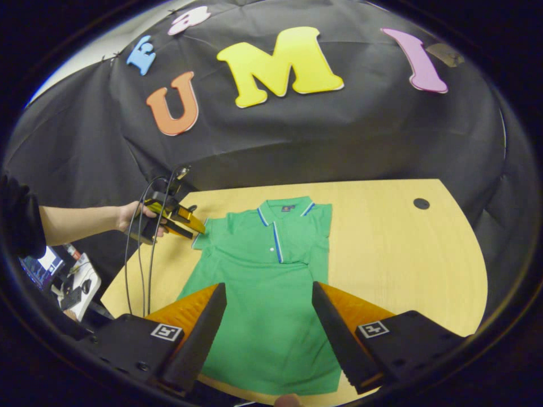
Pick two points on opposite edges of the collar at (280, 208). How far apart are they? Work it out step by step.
True size ≈ 17.4 cm
Edge pixels: (259, 215), (312, 200)
Apparent size = √((312 − 259)² + (215 − 200)²) = 55 px
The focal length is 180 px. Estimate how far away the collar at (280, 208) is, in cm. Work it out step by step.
Depth = focal length × true size ÷ apparent size = 180 × 17.4 ÷ 55 = 56.9 cm
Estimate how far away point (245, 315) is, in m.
0.29
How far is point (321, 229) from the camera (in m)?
0.43
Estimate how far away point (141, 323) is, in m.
0.06
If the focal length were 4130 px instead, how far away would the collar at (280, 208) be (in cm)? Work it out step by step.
Depth = focal length × true size ÷ apparent size = 4130 × 17.4 ÷ 55 = 1306.6 cm
